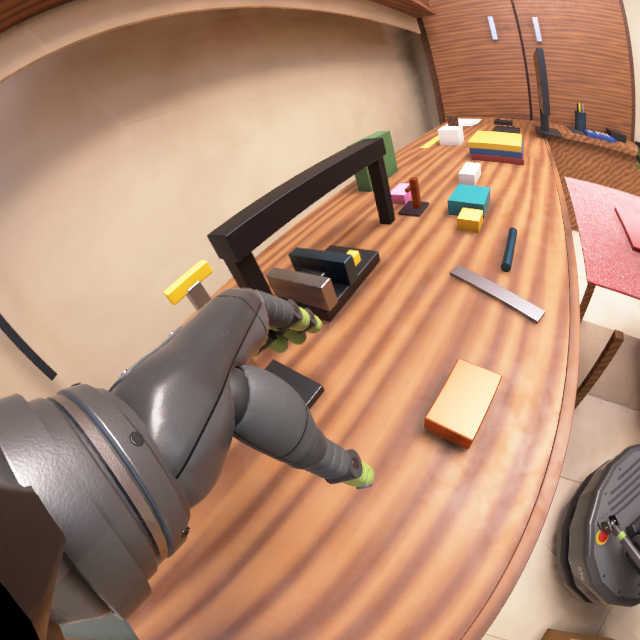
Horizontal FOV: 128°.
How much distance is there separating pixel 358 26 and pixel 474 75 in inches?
37.54

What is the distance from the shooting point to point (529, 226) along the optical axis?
0.500 m

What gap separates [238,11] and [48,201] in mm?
1082

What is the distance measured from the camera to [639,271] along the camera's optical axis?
296 millimetres

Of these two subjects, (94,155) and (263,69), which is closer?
(94,155)

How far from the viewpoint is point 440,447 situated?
0.277 meters

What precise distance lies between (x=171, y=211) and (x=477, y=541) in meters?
1.112

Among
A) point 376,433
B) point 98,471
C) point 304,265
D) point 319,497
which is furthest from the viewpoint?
point 304,265

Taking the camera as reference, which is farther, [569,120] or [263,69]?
[569,120]

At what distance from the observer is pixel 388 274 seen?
0.516m

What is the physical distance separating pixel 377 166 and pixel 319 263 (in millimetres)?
272

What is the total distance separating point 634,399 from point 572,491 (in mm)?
537

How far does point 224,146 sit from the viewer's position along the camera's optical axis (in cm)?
92.2

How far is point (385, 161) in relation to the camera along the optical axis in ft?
2.804

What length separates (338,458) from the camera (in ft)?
0.417

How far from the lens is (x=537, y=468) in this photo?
0.215 meters

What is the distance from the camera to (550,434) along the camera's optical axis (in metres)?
0.233

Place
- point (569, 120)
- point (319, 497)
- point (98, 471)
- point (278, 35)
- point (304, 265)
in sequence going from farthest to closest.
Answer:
point (569, 120), point (278, 35), point (304, 265), point (319, 497), point (98, 471)

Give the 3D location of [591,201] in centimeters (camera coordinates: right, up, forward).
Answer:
(74.6, 32.6, 48.4)

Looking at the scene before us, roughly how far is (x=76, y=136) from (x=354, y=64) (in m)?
1.620

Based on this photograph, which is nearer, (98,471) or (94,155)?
(98,471)

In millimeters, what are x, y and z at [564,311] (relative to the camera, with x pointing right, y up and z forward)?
(381, 13, 332)

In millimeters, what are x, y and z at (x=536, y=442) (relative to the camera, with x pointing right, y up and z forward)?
(242, -137, 235)
